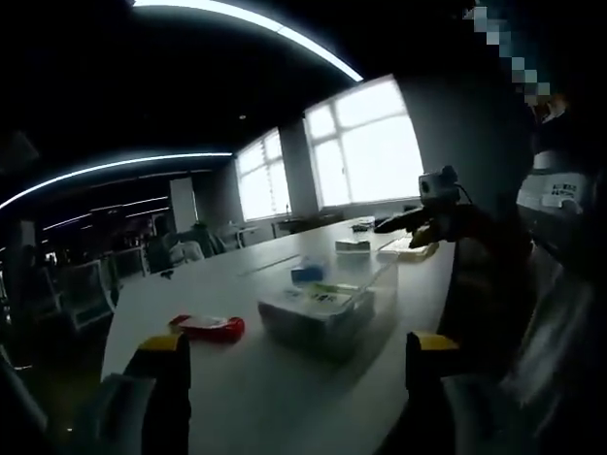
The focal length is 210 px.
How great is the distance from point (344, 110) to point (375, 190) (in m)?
1.31

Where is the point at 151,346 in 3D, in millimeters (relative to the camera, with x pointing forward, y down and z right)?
(69, 58, -77)

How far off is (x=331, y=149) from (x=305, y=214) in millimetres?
1193

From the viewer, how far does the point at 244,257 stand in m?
0.96

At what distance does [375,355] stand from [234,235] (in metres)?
3.71

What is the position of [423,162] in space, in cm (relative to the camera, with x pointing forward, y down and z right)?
(201.6, -78.0, 139.7)

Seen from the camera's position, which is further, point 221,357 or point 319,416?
point 221,357

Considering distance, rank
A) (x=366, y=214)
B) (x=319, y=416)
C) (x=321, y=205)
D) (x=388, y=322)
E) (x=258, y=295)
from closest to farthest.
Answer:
(x=319, y=416)
(x=388, y=322)
(x=258, y=295)
(x=366, y=214)
(x=321, y=205)

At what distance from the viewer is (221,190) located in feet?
17.88

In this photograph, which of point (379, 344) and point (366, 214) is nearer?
point (379, 344)

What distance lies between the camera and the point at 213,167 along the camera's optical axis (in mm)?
5432

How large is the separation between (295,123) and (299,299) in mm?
3653

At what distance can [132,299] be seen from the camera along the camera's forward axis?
491 mm

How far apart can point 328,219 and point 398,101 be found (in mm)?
1994

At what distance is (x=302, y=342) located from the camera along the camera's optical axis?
9.54 inches

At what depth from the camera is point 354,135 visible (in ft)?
8.70

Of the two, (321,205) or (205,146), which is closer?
(321,205)

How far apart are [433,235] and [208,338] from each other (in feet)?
1.29

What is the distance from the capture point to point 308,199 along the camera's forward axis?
3.44 m

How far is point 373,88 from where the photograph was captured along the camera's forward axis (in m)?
2.25

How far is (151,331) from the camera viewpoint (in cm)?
29.1

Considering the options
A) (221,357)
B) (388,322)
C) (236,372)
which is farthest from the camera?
(388,322)

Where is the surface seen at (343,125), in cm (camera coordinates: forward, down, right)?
(274.3, -151.7, 58.7)
